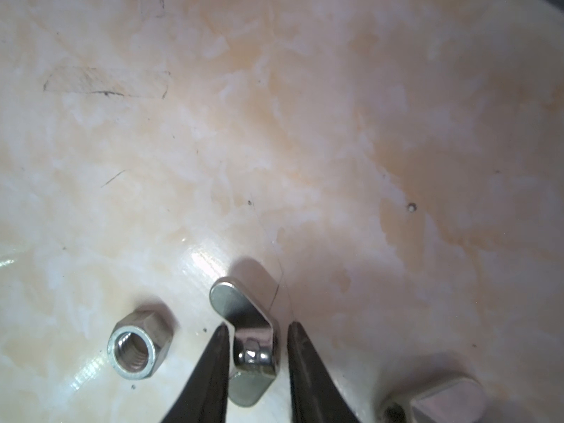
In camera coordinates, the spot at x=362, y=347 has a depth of 11 centimeters.
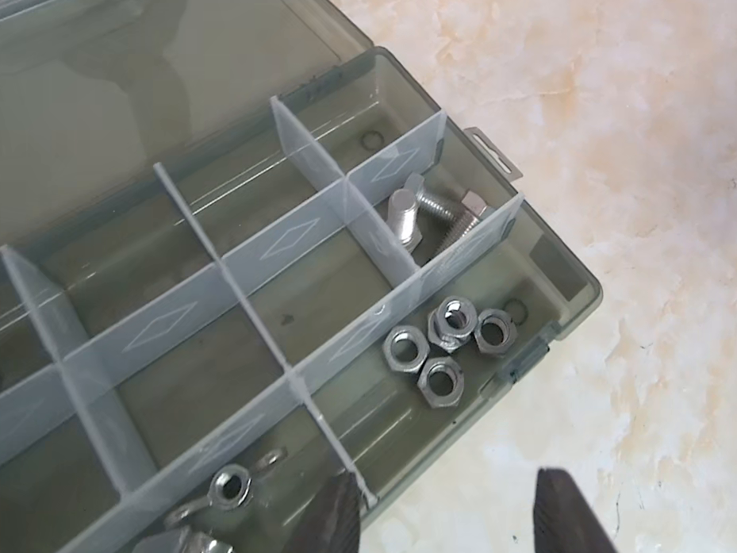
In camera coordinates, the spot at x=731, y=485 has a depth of 28 centimeters.
